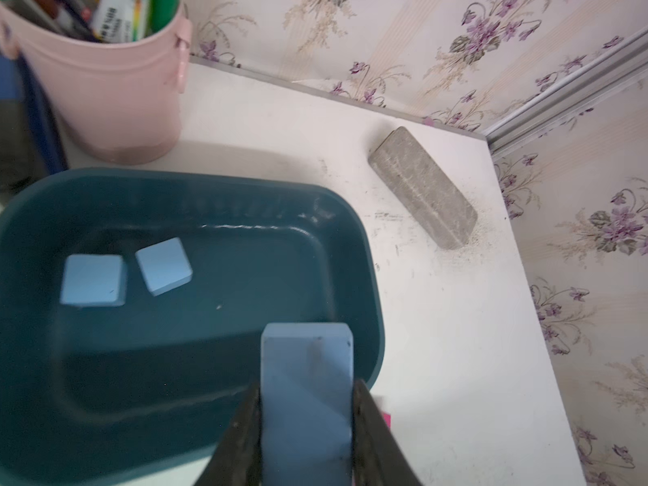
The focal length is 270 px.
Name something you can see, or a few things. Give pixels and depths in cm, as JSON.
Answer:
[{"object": "light-blue bar", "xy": [304, 357], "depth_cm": 8.0}, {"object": "grey brick", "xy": [422, 187], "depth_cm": 34.9}, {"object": "blue cube", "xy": [92, 280], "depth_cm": 17.2}, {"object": "pink pen bucket", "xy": [113, 92], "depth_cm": 16.4}]

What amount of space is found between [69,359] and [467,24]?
0.513 meters

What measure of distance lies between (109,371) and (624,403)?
2.143 ft

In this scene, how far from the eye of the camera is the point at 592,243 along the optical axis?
0.459m

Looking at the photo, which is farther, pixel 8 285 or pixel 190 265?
pixel 190 265

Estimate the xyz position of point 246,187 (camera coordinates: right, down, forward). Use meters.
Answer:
(-0.061, -0.041, 0.209)

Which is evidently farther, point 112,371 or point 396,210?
point 396,210

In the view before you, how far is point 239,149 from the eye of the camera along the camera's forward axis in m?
0.281

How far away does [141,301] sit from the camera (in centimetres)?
20.6

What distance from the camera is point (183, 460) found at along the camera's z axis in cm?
14.8

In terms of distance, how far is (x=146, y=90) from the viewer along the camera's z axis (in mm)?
176

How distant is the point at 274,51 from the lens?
0.325m

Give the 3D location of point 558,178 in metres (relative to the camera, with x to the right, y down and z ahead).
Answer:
(0.406, -0.106, 0.497)

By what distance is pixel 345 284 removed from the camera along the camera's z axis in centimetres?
27.0

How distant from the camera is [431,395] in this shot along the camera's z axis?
315 millimetres

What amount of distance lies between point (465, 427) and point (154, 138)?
0.425m

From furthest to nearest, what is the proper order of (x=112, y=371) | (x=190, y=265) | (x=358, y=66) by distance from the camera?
(x=358, y=66), (x=190, y=265), (x=112, y=371)

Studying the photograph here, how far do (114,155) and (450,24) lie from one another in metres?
0.399
